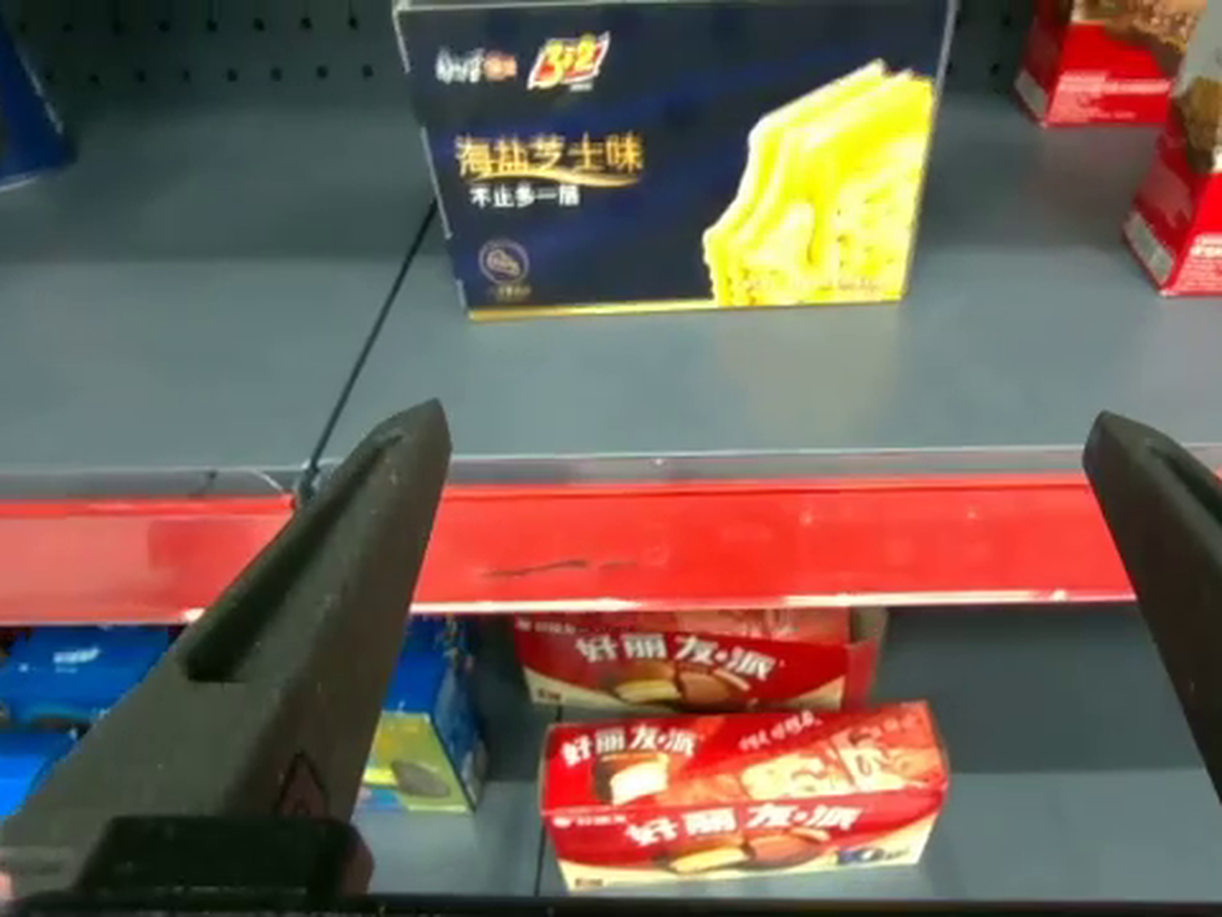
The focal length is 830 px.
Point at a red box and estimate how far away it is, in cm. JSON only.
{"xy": [744, 778], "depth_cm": 49.6}
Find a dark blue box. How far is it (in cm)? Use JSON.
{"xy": [681, 166], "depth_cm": 27.5}
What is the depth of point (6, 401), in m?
0.272
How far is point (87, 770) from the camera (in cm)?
6.4
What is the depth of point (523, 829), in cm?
57.6
